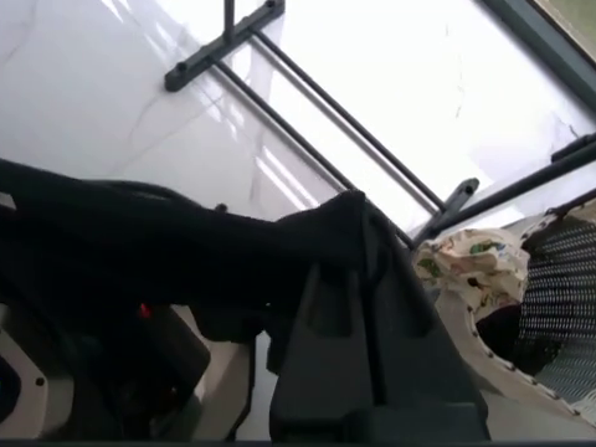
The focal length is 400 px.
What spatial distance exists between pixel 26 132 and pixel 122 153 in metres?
0.194

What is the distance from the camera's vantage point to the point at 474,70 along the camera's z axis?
3.829ft

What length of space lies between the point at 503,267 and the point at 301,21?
2.957 feet

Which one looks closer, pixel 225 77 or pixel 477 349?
pixel 477 349

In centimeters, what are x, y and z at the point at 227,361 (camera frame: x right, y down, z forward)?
(-11.0, 22.0, 64.5)

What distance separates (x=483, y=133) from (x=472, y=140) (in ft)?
0.155

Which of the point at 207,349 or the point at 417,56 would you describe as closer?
the point at 207,349

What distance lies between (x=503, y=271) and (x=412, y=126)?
2.274 feet

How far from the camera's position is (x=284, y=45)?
1075mm

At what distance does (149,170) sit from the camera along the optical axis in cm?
93.0

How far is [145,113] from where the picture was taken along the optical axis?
0.957m

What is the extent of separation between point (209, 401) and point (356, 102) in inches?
31.68

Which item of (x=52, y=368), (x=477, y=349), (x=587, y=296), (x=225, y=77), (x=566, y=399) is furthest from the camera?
(x=225, y=77)

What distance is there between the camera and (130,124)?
0.944 metres

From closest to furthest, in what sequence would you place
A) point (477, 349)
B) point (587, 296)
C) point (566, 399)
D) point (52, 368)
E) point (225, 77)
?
point (52, 368) < point (477, 349) < point (566, 399) < point (587, 296) < point (225, 77)

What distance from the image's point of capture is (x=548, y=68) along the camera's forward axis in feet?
3.963

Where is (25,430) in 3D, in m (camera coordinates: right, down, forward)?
(-0.242, 0.184, 0.367)

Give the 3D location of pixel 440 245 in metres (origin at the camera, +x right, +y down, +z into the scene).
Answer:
(0.211, 0.032, 0.585)

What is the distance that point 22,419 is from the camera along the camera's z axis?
1.207ft

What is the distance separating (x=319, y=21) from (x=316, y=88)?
0.727 ft

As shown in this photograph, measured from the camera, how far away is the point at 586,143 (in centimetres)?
56.3

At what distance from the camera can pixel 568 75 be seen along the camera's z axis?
1183mm
